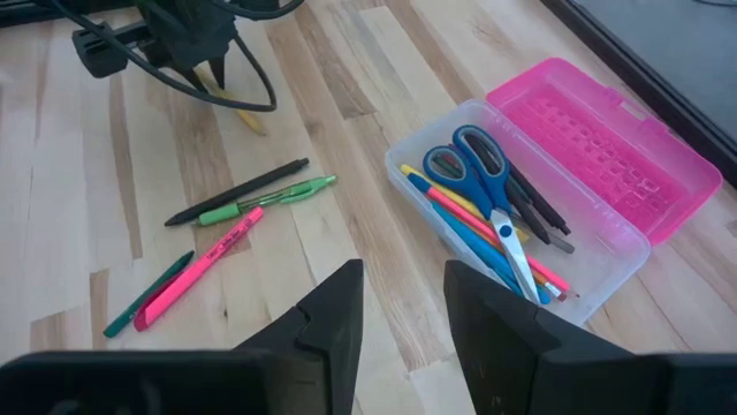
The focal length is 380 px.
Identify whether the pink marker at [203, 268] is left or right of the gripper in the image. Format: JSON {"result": "left"}
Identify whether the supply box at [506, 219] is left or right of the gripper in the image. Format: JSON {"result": "right"}
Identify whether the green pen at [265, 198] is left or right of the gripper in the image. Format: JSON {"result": "left"}
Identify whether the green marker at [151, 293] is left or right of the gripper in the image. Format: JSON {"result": "left"}
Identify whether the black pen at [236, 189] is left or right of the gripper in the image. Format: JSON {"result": "left"}
